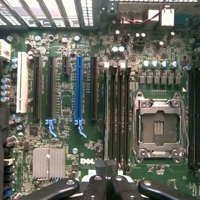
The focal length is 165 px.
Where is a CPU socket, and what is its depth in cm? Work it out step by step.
Location: (157, 126)
Endpoints: (159, 99), (159, 157)
Size in pixels = 157 - 99 = 58 px
True size ≈ 8.4 cm
Distance = focal length * true size / size in pixels = 165 * 8.4 / 58 = 23.9 cm
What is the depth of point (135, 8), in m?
0.219
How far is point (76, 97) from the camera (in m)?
0.235
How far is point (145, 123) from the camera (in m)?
0.238
